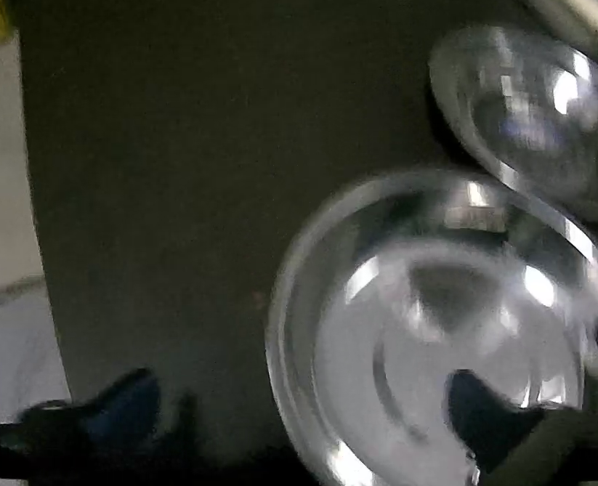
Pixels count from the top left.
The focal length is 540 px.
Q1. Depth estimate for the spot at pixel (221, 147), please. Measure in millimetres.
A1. 271 mm

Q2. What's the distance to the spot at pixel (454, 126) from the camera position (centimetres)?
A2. 27.8 cm

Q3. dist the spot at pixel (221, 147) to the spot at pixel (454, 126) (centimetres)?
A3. 12.3 cm

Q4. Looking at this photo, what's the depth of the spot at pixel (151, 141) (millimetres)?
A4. 267 mm

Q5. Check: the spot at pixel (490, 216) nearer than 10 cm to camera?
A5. no

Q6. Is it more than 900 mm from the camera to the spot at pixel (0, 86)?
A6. yes

